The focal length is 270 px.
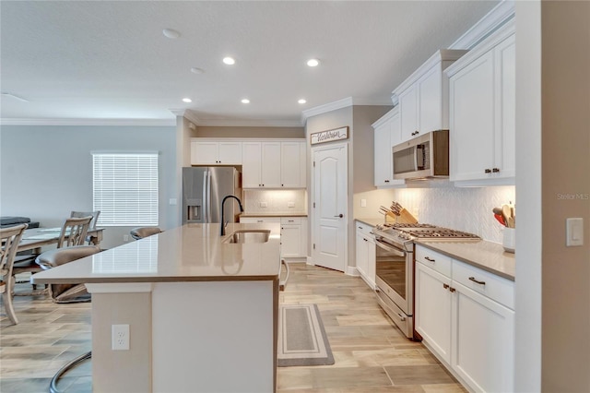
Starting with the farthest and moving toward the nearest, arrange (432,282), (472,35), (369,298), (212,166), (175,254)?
1. (212,166)
2. (369,298)
3. (472,35)
4. (432,282)
5. (175,254)

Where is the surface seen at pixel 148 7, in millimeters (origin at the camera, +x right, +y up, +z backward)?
(-1130, 1458, -2121)

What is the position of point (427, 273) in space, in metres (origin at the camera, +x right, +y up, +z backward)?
(1.02, -0.59, -2.11)

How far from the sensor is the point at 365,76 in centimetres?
339

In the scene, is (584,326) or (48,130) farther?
(48,130)

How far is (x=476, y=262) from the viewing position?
5.15ft

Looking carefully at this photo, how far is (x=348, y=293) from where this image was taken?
345cm

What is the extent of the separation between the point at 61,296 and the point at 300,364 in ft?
5.75

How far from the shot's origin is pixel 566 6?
1092 millimetres

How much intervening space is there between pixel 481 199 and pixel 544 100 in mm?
1470

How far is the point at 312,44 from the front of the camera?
2652 mm

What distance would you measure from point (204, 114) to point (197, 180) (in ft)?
4.27

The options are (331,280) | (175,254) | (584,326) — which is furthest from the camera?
(331,280)

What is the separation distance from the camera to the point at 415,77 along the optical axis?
2.67m

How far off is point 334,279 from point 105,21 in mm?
3840

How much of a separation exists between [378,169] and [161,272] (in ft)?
11.3

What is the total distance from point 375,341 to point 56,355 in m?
2.56

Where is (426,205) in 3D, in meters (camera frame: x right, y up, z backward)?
(1.58, -0.11, -3.31)

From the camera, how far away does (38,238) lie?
320 centimetres

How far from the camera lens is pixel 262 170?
17.1ft

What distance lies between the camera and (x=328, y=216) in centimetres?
455

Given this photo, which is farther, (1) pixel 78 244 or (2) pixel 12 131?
(2) pixel 12 131

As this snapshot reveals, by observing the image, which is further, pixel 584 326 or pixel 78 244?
pixel 78 244
